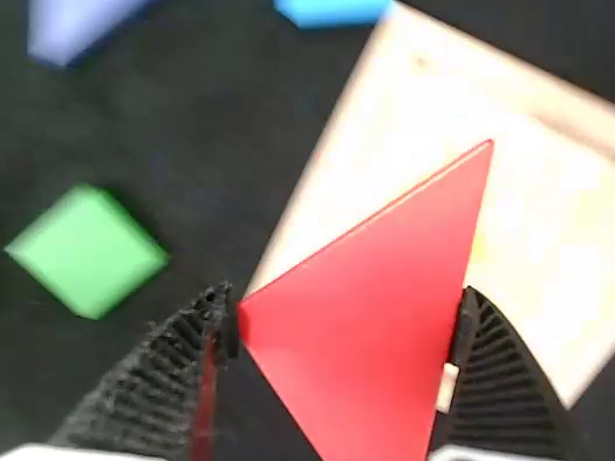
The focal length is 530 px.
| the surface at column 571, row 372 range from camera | 21 centimetres |
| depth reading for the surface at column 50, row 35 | 17 centimetres |
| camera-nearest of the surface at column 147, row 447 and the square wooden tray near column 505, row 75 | the surface at column 147, row 447 |
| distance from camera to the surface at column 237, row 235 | 20 centimetres |
